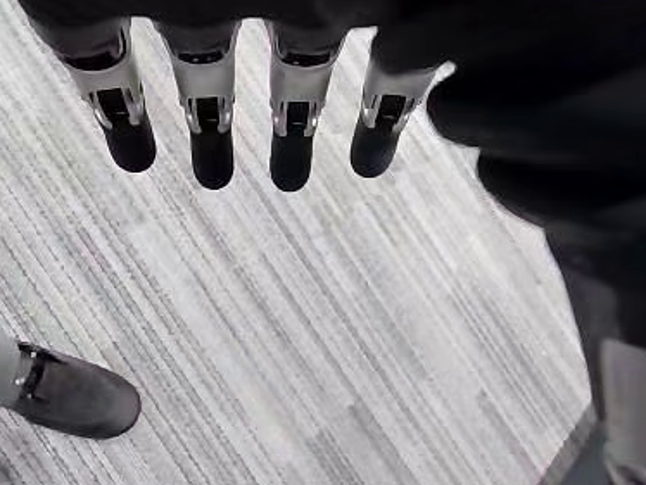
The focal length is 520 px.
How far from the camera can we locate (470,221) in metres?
0.853

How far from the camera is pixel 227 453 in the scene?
52.5cm

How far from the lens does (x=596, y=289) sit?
0.262ft

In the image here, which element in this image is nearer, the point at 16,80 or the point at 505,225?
the point at 16,80

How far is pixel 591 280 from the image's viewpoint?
80 millimetres

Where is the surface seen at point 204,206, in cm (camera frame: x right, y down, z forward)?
(-13.9, -4.2, 62.3)

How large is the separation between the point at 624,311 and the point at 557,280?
0.911m

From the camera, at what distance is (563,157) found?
0.228ft

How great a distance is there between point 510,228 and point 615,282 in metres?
0.866

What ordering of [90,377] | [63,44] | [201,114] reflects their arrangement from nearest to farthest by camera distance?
1. [63,44]
2. [201,114]
3. [90,377]

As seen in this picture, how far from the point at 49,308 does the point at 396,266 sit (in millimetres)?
441

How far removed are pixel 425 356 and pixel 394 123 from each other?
586 mm

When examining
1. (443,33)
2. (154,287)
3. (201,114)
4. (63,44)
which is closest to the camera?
(443,33)

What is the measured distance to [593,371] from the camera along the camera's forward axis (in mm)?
92

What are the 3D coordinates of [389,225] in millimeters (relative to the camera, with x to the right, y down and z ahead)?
(93, -22, 758)

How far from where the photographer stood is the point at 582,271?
0.080 m

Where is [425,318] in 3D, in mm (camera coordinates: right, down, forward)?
(140, 105, 728)

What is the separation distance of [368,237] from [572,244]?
653 mm

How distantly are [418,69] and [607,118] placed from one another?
2.8 cm

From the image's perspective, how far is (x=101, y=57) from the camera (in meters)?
0.113

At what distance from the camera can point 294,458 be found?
1.831 ft

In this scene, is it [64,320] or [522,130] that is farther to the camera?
[64,320]

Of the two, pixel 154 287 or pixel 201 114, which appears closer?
pixel 201 114
